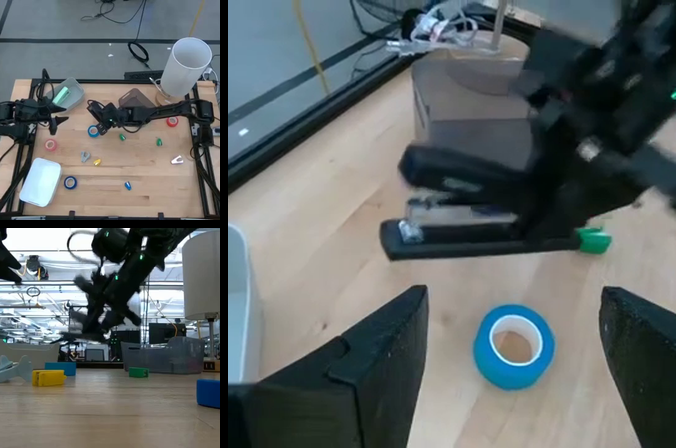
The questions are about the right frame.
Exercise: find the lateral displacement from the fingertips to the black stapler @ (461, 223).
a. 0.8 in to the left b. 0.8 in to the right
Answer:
a. 0.8 in to the left
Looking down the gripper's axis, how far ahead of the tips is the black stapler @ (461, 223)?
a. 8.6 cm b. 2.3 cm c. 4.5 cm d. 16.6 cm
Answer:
d. 16.6 cm
